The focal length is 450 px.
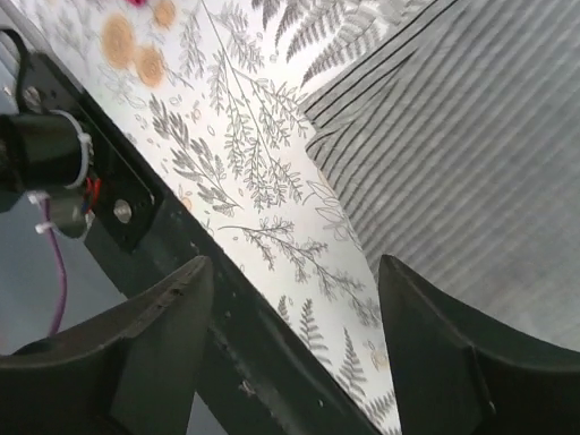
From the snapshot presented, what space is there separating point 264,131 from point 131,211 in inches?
5.73

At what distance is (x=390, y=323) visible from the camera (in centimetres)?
13.1

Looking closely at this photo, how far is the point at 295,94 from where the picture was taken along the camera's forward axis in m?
0.262

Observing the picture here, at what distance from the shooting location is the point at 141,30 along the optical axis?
1.058ft

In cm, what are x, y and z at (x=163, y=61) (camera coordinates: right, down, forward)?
(-9.0, -11.1, 31.6)

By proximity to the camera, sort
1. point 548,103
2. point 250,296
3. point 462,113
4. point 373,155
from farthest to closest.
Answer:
1. point 250,296
2. point 373,155
3. point 462,113
4. point 548,103

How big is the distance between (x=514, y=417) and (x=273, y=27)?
0.821 feet

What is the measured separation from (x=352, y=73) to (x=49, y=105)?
29.2cm

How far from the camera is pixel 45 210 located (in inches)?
17.52

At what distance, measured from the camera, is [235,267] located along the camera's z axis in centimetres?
32.0

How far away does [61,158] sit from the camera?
349mm

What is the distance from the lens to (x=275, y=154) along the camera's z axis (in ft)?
0.912

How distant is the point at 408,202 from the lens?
0.766 ft

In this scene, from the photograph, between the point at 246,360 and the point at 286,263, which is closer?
the point at 286,263

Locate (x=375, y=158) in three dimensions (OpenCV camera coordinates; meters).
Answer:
(0.047, -0.032, 0.241)

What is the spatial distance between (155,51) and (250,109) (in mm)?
95

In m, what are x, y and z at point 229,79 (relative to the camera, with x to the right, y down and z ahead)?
(-0.039, -0.089, 0.287)

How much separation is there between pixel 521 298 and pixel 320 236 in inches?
4.51

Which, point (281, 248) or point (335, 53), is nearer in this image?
point (335, 53)

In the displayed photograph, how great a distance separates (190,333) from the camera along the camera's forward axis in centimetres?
11.9

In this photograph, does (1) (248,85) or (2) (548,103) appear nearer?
(2) (548,103)

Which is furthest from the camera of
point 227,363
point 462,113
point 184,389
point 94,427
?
point 227,363

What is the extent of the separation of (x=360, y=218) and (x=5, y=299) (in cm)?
48.8
